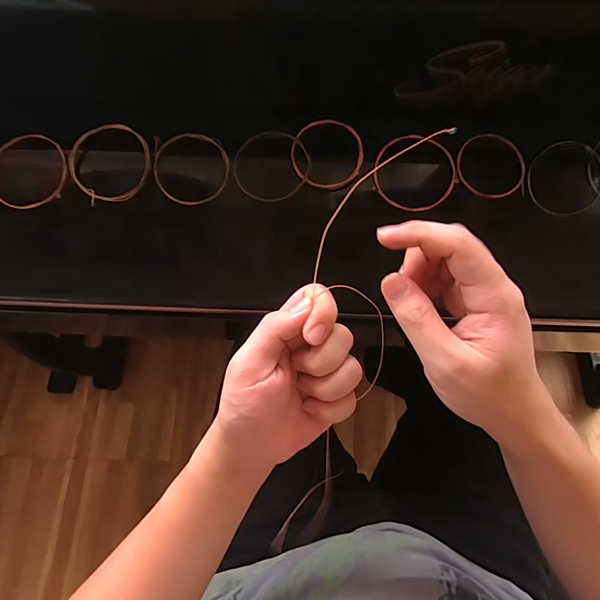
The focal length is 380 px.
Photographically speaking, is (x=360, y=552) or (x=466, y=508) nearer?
(x=360, y=552)

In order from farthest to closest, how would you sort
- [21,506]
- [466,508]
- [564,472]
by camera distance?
[21,506], [466,508], [564,472]

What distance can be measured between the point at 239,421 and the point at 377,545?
9.16 inches

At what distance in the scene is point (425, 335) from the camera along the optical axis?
200 mm

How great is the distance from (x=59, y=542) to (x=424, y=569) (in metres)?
1.02

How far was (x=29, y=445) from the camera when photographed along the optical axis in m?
1.03

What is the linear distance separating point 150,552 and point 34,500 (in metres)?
1.01

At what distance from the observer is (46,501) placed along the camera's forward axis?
0.97 m

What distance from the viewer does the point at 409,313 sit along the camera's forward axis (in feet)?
0.67

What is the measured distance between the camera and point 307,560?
344 mm

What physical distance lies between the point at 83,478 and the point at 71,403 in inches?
8.00

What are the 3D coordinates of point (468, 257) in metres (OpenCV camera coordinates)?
(0.085, -0.021, 0.189)

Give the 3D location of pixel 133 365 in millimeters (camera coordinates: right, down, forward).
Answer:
(-463, 182, 1049)

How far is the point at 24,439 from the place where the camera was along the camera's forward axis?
1.03m

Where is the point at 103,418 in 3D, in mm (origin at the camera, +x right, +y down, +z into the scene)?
(-542, 327, 1037)

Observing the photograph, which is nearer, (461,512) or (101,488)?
(461,512)

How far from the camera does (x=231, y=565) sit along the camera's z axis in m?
0.36

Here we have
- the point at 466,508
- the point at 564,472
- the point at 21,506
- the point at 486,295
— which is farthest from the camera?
the point at 21,506

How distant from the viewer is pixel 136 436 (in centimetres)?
105.1

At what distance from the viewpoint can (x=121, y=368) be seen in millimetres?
1040

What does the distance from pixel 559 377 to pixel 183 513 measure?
111.7cm

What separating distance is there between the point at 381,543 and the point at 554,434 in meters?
0.22

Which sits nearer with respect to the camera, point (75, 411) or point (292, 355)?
point (292, 355)
